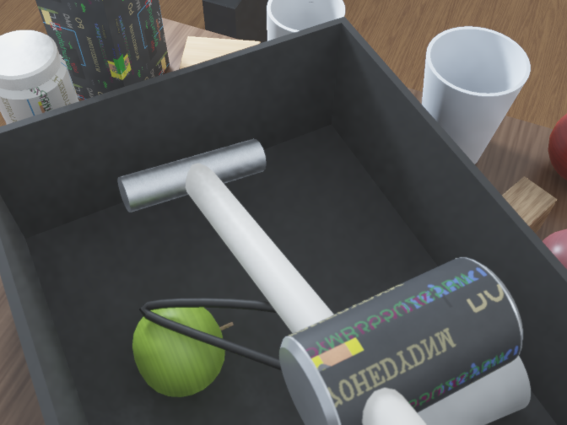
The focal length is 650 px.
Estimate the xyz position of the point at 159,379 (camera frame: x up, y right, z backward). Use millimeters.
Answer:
(-107, -79, -417)

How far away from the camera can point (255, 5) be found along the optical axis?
1.87m

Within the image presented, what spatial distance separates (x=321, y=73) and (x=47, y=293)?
0.28 m

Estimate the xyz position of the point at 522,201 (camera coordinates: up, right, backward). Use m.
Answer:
(0.008, 0.190, -0.511)

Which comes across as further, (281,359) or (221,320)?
(221,320)

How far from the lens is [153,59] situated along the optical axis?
62.3cm

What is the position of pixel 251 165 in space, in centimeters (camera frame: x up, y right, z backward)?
(3.6, -2.5, -50.2)

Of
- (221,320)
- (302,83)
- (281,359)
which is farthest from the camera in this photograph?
(302,83)

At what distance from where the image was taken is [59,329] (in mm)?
487

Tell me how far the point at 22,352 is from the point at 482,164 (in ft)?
1.36

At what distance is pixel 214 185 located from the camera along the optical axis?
463mm

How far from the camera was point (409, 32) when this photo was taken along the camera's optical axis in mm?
2155

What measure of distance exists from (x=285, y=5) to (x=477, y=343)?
1.212 feet

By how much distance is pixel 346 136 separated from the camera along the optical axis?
1.938ft

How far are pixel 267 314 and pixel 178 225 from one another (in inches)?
4.39

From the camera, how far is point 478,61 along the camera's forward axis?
0.56 metres

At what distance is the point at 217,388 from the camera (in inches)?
18.16

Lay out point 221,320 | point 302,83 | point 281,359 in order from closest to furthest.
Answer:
point 281,359 < point 221,320 < point 302,83

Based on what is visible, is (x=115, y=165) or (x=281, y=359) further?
(x=115, y=165)

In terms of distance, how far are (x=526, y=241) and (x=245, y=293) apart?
213 millimetres

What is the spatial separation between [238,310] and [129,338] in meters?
0.08

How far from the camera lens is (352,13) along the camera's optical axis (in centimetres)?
220.8
